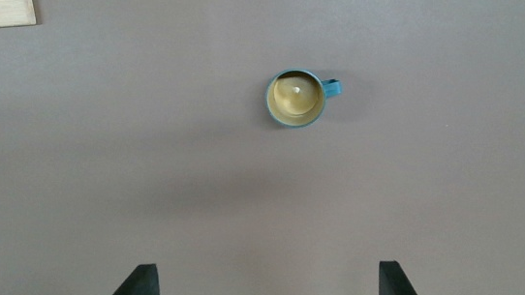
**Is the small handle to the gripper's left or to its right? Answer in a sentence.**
I'm going with right.

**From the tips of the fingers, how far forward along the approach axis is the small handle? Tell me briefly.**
About 42.0 cm, forward only.

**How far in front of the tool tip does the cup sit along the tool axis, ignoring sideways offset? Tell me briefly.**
44.2 cm ahead.

